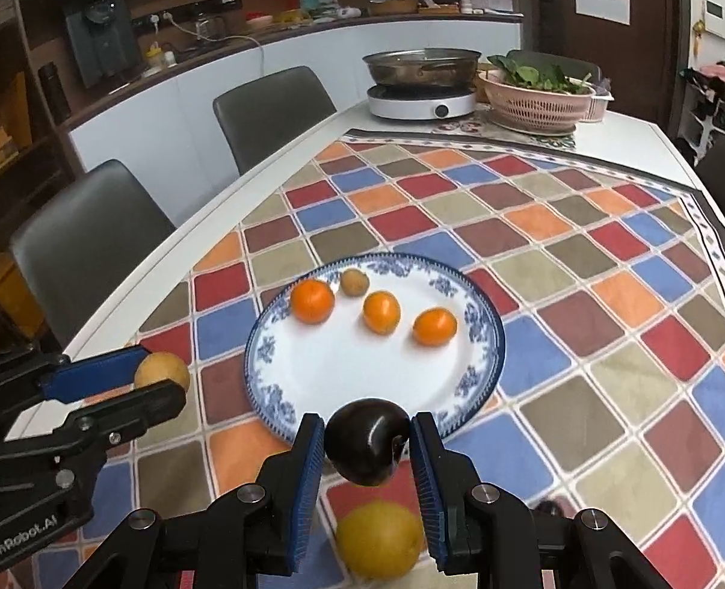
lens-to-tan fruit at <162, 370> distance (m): 0.143
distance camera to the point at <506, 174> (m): 0.515
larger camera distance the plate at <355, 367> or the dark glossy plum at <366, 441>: plate
